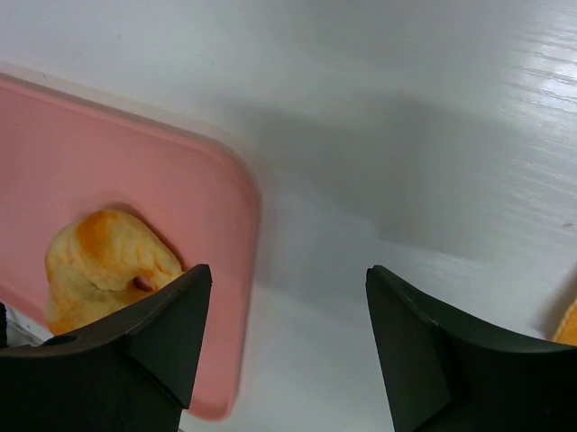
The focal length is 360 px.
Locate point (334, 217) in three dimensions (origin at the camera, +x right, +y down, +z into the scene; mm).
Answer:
(18, -1, 168)

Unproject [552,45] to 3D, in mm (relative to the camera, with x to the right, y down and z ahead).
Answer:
(82, -56, 112)

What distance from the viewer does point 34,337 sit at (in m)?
0.374

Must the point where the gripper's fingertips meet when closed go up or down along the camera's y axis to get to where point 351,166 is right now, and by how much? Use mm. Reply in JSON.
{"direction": "up", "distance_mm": 45}

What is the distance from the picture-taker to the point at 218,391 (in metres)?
0.262

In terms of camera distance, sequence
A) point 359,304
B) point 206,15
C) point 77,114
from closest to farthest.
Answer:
point 206,15 → point 359,304 → point 77,114

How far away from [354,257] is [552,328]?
0.284 feet

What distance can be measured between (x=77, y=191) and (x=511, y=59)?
24.9 cm

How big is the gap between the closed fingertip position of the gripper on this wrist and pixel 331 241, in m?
0.034

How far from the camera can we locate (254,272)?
0.202 metres

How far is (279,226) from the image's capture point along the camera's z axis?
0.183m

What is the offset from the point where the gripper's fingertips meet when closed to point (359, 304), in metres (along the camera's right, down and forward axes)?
(0.036, 0.022, 0.034)

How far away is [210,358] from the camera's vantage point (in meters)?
0.249

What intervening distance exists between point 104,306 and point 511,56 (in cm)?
24.8

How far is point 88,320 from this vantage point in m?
0.225

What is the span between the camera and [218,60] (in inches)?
6.28

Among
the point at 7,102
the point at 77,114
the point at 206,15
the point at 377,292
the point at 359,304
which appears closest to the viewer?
the point at 377,292

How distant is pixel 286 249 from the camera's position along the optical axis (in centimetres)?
18.7

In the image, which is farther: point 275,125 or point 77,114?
point 77,114

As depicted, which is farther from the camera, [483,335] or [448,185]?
[448,185]

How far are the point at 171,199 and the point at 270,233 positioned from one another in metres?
0.063

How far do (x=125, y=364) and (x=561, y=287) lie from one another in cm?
15.5

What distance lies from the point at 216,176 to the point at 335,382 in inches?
5.49

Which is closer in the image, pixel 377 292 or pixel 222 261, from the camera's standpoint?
pixel 377 292

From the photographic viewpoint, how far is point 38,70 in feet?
0.679

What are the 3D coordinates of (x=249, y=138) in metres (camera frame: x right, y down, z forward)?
(-0.022, -0.039, 0.169)

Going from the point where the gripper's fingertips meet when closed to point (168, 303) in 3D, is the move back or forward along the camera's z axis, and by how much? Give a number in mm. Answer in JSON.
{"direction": "back", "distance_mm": 49}
